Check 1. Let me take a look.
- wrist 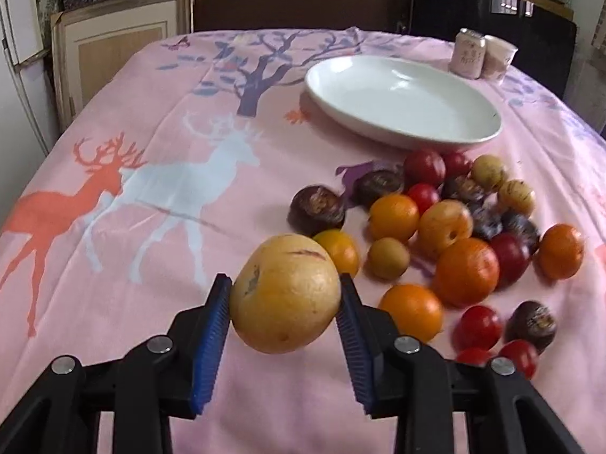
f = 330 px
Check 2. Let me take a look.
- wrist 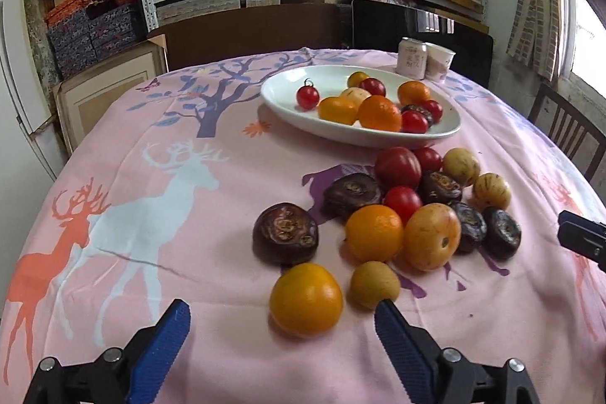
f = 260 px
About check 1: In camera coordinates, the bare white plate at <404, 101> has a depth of 41 centimetres.
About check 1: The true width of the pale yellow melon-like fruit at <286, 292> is 4 centimetres.
